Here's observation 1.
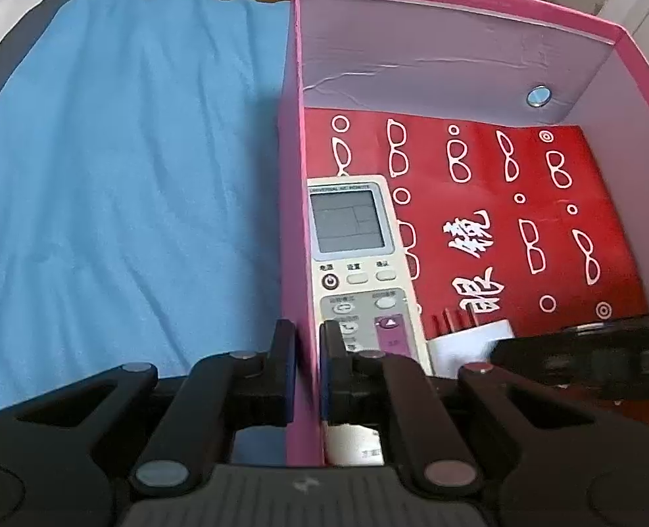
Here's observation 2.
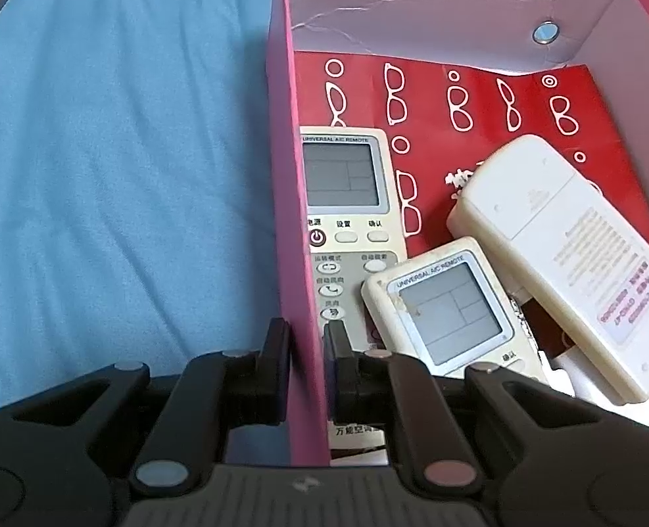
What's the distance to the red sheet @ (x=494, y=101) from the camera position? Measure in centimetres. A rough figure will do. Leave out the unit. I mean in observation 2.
26
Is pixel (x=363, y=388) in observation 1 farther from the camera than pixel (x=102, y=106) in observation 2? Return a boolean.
False
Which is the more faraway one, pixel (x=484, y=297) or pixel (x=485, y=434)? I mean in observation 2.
pixel (x=484, y=297)
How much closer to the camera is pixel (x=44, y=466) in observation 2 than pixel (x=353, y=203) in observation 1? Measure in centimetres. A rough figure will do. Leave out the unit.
19
